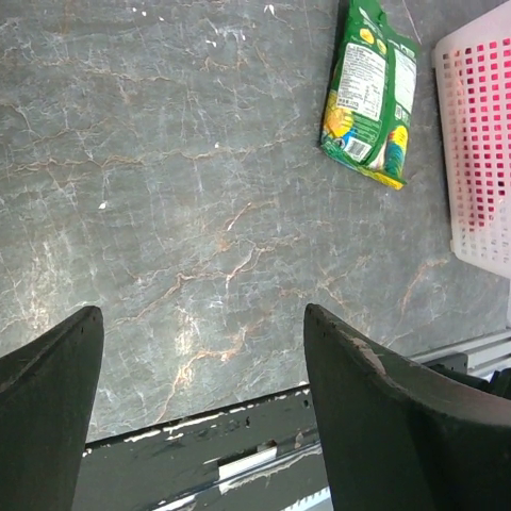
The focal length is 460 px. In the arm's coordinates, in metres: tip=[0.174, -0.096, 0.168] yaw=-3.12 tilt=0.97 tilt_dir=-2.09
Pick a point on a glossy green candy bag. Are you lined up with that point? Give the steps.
Glossy green candy bag: at (374, 77)
Where the gripper would land if lowered straight down: (40, 268)
Offset right in the picture ≈ 0.298 m
Offset up in the picture ≈ 0.156 m
Picture right, in the arm's axes = (cos(yaw), sin(yaw)) = (cos(-3.12), sin(-3.12)) = (-1.000, -0.022)
Picture up, in the arm's axes = (-sin(yaw), cos(yaw)) = (0.022, -1.000)
Move = offset right × picture right + offset up × picture up = 0.298 × (-1.000, -0.022) + 0.156 × (0.022, -1.000) = (-0.295, -0.163) m
New position = tip + move = (0.174, -0.096) + (-0.295, -0.163) = (-0.121, -0.259) m
Length of the move = √((-0.295)² + (-0.163)²) = 0.337 m
Lined up (within 0.02 m)? 0.337 ≥ 0.02, so no
